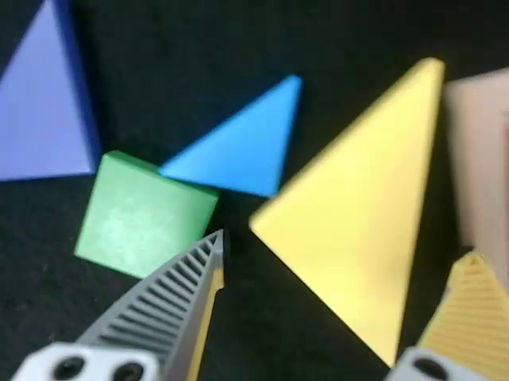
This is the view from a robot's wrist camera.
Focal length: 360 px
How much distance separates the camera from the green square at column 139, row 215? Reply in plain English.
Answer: From where the picture was taken, the green square at column 139, row 215 is about 10.5 cm away.
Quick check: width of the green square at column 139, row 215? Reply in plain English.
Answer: A gripper closing on the green square at column 139, row 215 needs an opening of about 3.3 cm.
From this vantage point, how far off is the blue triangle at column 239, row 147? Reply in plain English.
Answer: The depth of the blue triangle at column 239, row 147 is 10.0 cm.
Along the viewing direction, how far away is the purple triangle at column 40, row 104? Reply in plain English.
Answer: The distance from the camera to the purple triangle at column 40, row 104 is 9.9 cm.
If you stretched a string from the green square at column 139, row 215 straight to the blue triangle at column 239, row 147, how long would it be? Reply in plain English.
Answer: The real-world distance between the green square at column 139, row 215 and the blue triangle at column 239, row 147 is approximately 3.5 cm.
